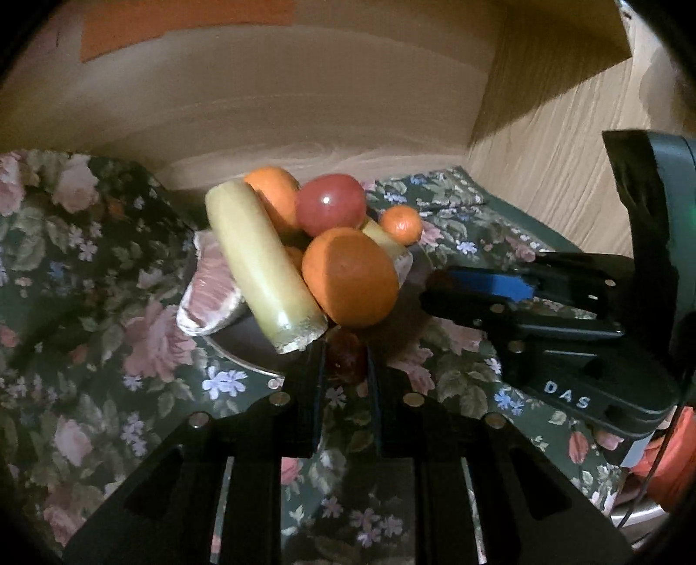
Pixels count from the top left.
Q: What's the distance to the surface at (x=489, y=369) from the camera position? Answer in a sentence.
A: The estimated depth of the surface at (x=489, y=369) from the camera is 16.7 cm.
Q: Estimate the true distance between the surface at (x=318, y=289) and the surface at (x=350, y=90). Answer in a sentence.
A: The distance from the surface at (x=318, y=289) to the surface at (x=350, y=90) is 23.6 cm.
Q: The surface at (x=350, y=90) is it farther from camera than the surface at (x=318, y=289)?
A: Yep
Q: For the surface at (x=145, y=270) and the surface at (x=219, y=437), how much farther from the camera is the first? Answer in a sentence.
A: The front-to-back separation from the surface at (x=219, y=437) back to the surface at (x=145, y=270) is 12.1 cm.
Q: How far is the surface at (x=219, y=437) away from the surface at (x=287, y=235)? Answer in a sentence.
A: The surface at (x=287, y=235) lies at a distance from the surface at (x=219, y=437) of about 15.2 cm.
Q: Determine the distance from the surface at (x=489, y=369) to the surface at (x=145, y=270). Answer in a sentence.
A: The straight-line distance between the surface at (x=489, y=369) and the surface at (x=145, y=270) is 28.9 cm.
